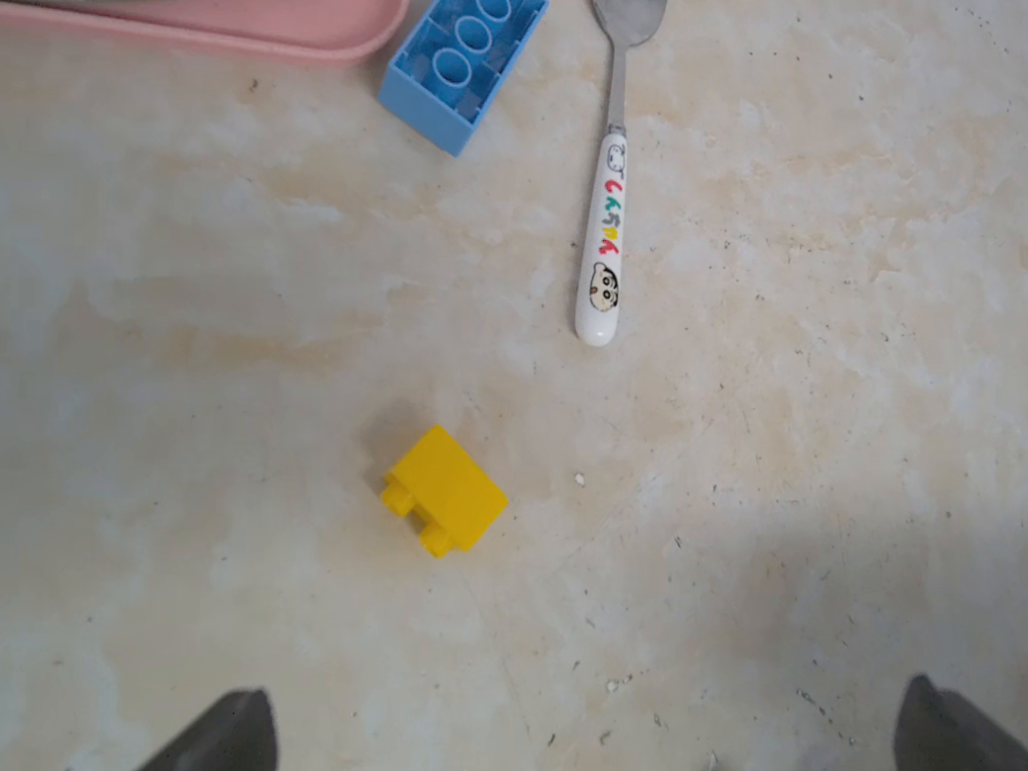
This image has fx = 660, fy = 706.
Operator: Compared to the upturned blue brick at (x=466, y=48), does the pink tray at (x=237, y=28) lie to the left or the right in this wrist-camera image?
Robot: left
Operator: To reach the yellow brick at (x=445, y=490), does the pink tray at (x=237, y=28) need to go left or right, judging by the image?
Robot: right
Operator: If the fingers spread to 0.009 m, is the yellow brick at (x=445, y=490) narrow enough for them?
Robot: No.
